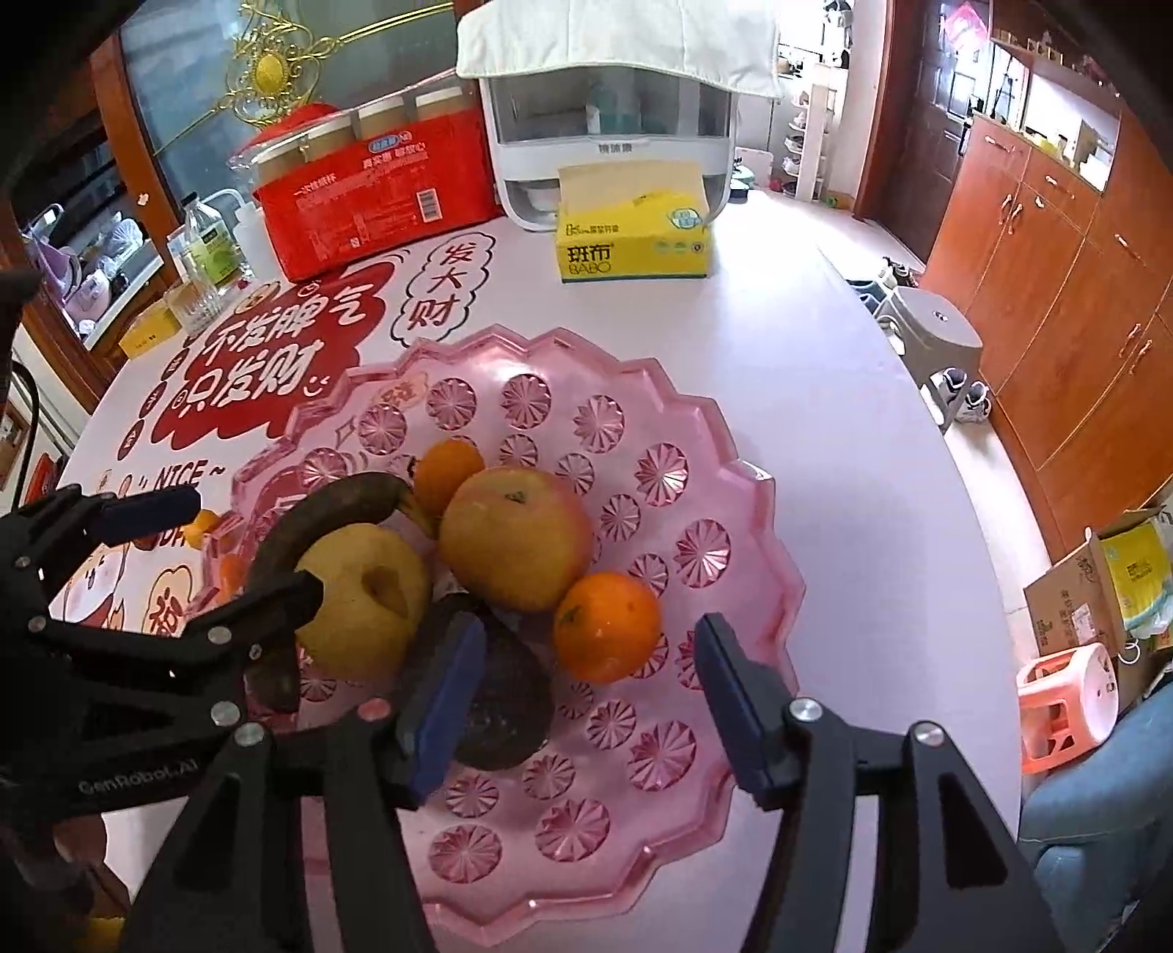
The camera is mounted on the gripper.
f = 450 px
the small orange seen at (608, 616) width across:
41 mm
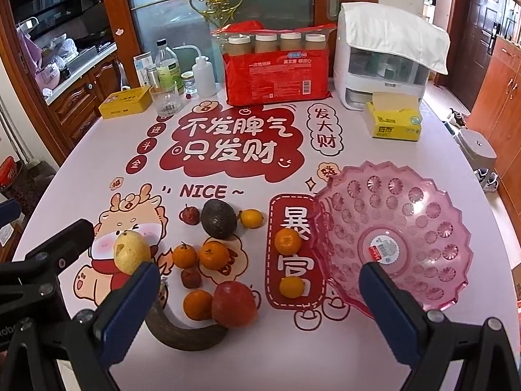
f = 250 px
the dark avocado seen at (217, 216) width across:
61 mm
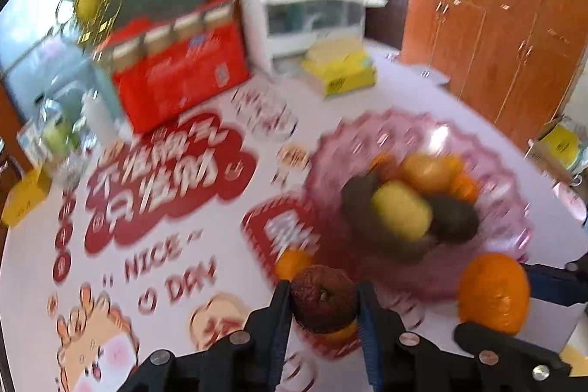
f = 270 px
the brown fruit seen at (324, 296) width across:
27 mm
